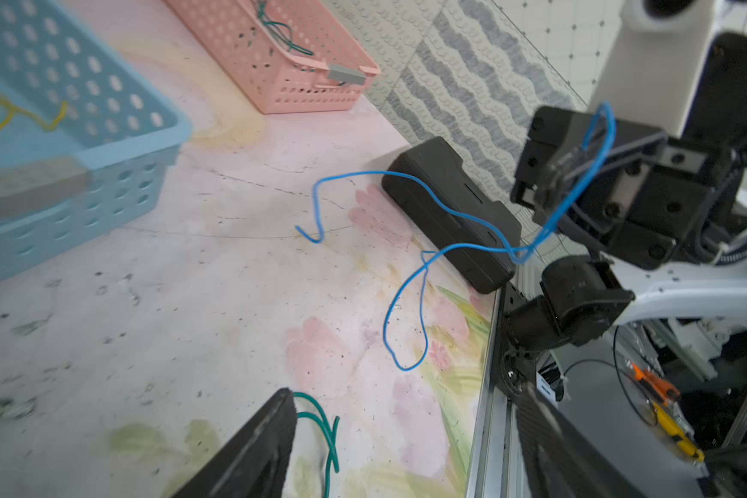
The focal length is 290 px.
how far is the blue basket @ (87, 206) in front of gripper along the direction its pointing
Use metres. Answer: The blue basket @ (87, 206) is 0.088 m ahead.
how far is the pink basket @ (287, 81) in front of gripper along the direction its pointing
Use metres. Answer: The pink basket @ (287, 81) is 0.321 m ahead.
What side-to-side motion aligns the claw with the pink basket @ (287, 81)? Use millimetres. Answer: Maybe 139 mm left.
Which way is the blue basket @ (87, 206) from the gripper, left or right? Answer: Left, judging by the image.
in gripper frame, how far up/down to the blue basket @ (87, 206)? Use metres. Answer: It's 0.031 m up in the gripper's frame.
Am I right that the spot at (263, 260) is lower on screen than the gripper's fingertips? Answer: No.
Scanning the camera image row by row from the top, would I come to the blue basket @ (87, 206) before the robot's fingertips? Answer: Yes.
